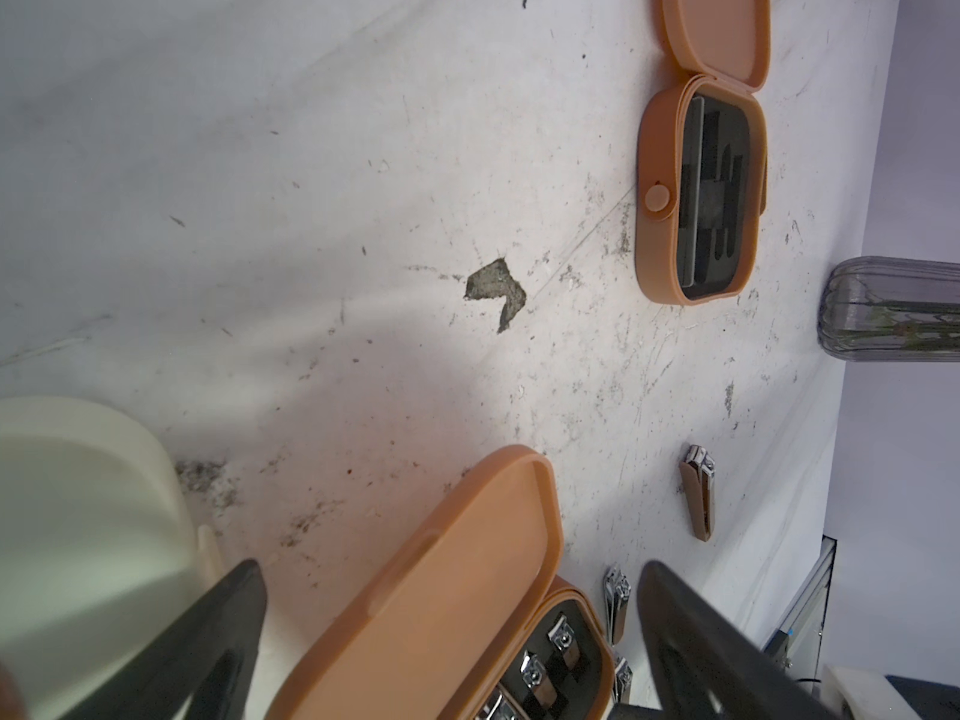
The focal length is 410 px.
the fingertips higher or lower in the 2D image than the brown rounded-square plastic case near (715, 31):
lower
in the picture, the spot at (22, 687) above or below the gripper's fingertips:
below
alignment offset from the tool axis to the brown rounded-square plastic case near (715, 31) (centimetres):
right: 13.9 / up: 13.5
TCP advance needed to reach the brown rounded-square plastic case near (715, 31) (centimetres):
20.5
